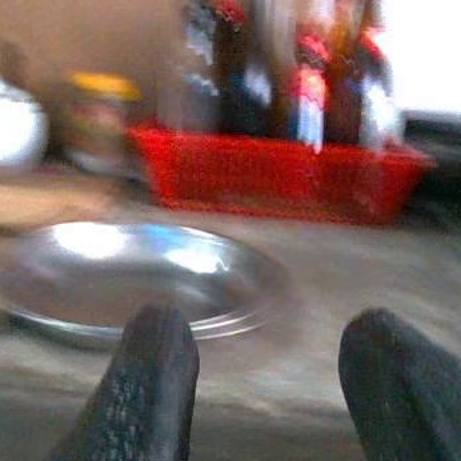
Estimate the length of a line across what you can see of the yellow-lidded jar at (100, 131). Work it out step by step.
True span ≈ 11.8 cm
Opposite edges: (98, 172), (104, 74)
Apparent span = √((104 - 98)² + (172 - 74)²) = 98 px
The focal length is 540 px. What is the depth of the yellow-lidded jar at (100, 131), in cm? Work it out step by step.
Depth = focal length × true span / apparent span = 540 × 11.8 / 98 = 65.0 cm
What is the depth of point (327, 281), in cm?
42.2
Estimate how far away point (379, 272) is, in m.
0.457
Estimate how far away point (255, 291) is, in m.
0.349
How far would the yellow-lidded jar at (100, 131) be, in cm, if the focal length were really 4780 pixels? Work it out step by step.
Depth = focal length × true span / apparent span = 4780 × 11.8 / 98 = 575.6 cm
